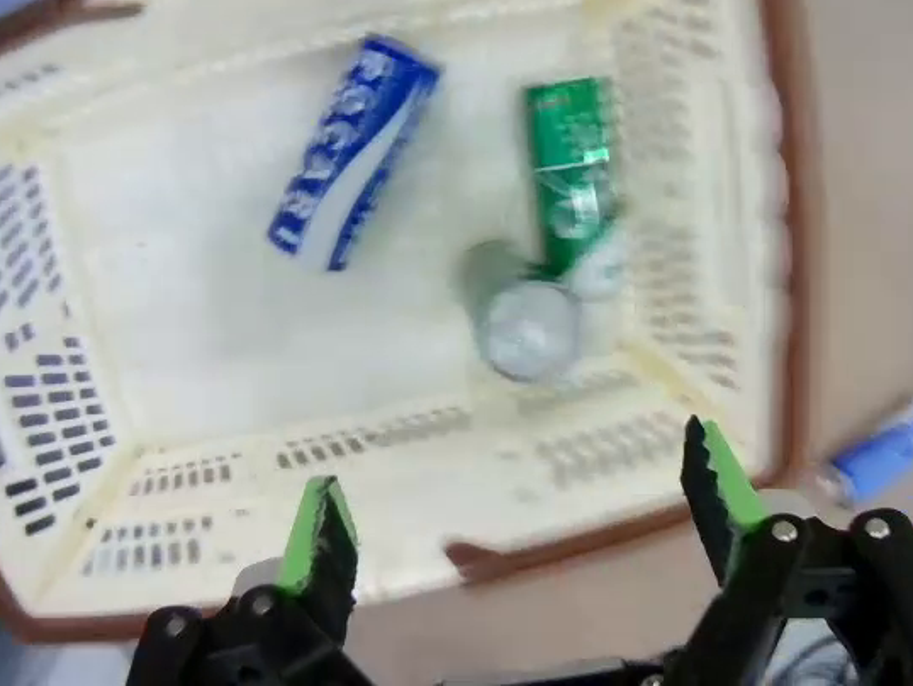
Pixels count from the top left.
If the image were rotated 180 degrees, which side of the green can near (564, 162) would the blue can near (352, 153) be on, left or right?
Right.
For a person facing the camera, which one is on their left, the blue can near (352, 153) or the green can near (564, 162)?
The green can.
